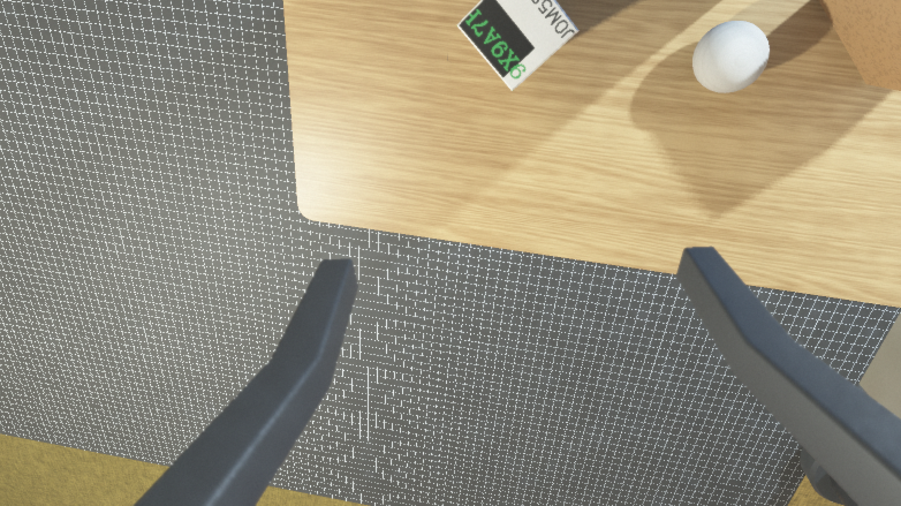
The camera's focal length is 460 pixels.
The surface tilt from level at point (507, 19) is 0°.
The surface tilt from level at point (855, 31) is 90°.
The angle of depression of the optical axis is 61°.
